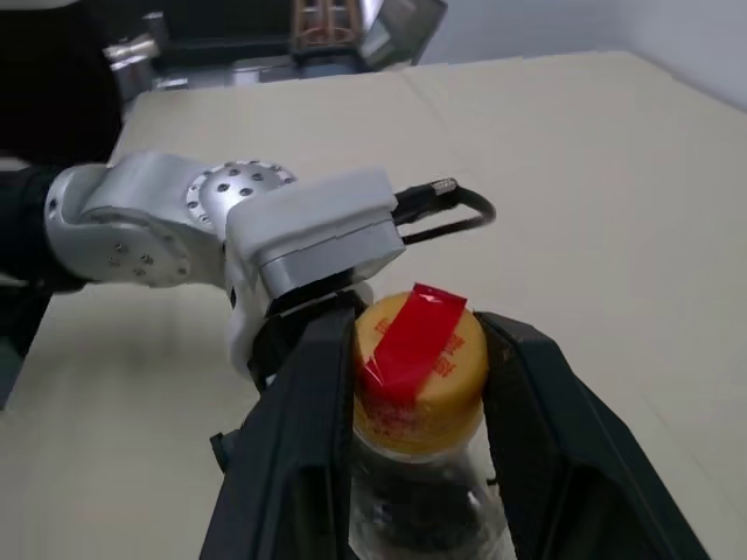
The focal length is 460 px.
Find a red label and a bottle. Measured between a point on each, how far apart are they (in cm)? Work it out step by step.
Red label: at (403, 361), depth ~ 8.6 cm
Bottle: at (426, 463), depth ~ 10.0 cm
Offset across the image ~ 2.6 cm
Depth offset = 10.0 - 8.6 = 1.4 cm
Distance = sqrt(offset across the image**2 + depth offset**2) = sqrt(2.6**2 + 1.4**2) = 3.0 cm
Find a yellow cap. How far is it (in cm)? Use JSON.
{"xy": [445, 417], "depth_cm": 8.4}
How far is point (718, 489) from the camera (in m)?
0.246
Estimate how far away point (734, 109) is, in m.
0.604
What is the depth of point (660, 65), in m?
0.713
